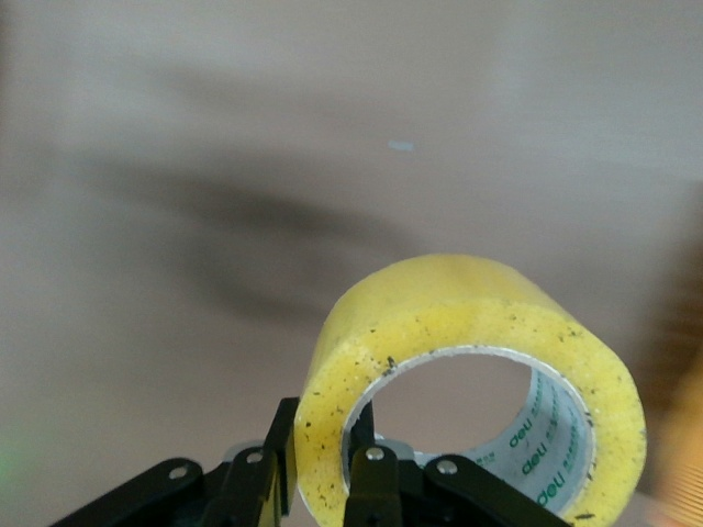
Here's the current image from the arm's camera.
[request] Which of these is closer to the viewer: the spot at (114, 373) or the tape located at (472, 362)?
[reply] tape located at (472, 362)
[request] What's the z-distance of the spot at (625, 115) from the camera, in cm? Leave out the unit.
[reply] 32.8
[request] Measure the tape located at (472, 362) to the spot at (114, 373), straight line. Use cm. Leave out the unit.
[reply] 37.6
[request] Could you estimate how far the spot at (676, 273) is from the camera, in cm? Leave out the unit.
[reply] 34.8
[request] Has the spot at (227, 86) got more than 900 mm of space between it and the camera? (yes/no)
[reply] no
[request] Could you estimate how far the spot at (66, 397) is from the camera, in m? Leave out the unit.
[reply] 0.474
